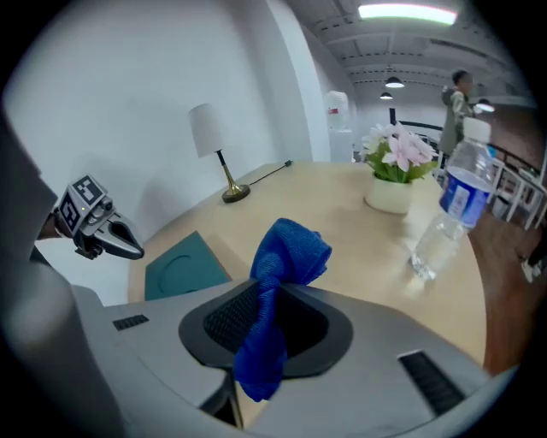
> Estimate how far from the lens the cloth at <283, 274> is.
Approximately 4.1 in.
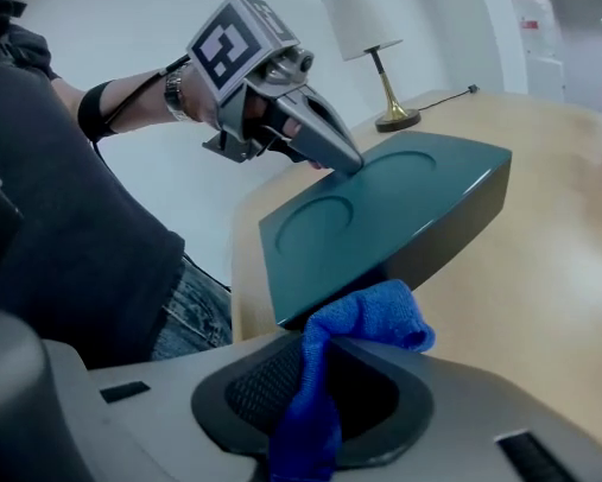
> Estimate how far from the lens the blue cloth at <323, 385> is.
Approximately 3.6 in.
